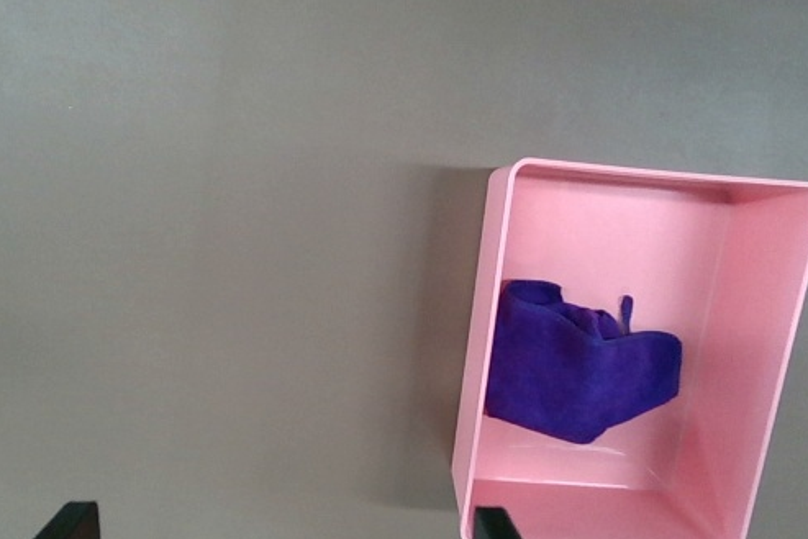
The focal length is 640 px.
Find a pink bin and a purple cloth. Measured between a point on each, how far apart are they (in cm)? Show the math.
Pink bin: at (712, 253), depth ≈ 57.7 cm
Purple cloth: at (572, 375), depth ≈ 55.7 cm
Offset across the image ≈ 17.5 cm
Depth offset = 57.7 − 55.7 = 2.0 cm
Total distance = √(offset across the image² + depth offset²) = √(17.5² + 2.0²) = 17.6 cm
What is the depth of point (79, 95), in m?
0.547
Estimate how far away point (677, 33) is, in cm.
53.8
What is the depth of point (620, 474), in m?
0.623
